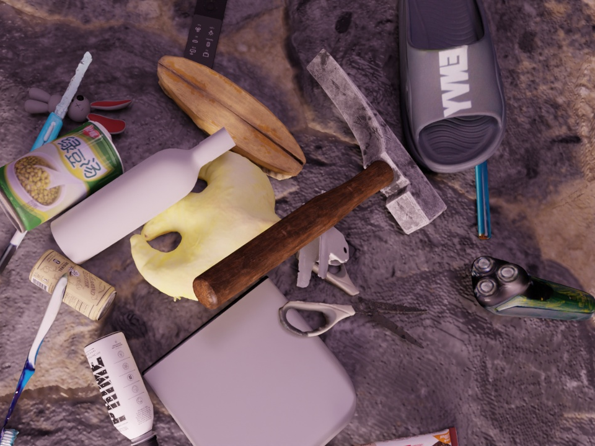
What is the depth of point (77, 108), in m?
0.603
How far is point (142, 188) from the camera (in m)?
0.537
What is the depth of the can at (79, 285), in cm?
56.9
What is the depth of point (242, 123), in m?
0.601
